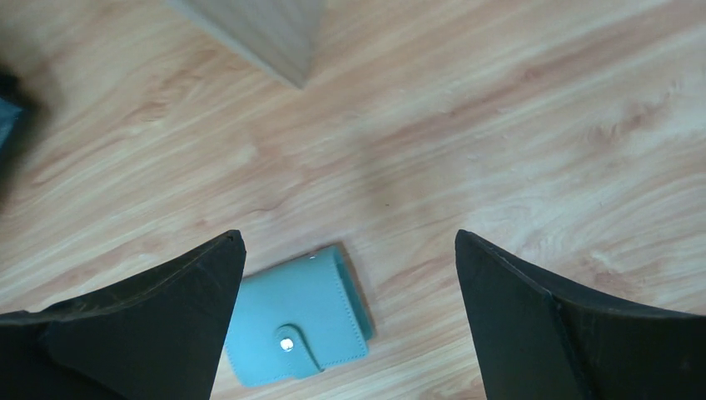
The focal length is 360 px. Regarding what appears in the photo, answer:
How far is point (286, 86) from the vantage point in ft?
0.861

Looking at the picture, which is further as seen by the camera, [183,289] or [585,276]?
[585,276]

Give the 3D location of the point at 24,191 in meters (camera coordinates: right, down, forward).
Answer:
(-0.289, -0.006, 0.315)

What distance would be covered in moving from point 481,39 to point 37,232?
399 millimetres

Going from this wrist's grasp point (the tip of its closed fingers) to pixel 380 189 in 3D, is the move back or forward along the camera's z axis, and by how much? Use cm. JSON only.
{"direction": "forward", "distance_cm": 10.7}

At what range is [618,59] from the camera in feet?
0.739

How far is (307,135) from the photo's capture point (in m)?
0.265

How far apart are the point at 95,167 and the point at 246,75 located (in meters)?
0.155

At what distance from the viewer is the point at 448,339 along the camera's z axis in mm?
252

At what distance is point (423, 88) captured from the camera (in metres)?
0.248

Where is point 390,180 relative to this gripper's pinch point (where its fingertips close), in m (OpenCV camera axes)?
(0.035, -0.031, 0.106)

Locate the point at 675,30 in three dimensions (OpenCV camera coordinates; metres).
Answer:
(0.202, -0.103, 0.219)

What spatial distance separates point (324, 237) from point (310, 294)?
4.2cm

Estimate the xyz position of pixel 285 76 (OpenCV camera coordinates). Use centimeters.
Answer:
(-4.2, -7.9, 23.2)

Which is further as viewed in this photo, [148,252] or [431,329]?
[148,252]

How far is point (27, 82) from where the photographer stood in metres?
0.309

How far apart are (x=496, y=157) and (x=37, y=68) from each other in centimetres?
38.5

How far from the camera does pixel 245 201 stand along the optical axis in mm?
276

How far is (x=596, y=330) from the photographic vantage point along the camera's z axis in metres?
0.063

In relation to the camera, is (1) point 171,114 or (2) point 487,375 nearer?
(2) point 487,375

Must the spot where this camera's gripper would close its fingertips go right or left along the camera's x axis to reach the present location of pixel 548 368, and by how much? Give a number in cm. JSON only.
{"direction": "right", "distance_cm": 5.0}

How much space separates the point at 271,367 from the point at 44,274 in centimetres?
22.9

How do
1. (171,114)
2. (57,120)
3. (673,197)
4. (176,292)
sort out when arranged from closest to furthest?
(176,292), (673,197), (171,114), (57,120)

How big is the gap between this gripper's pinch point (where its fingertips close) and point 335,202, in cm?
11.5

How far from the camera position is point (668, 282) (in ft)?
0.737

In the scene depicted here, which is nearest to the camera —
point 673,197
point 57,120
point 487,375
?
point 487,375
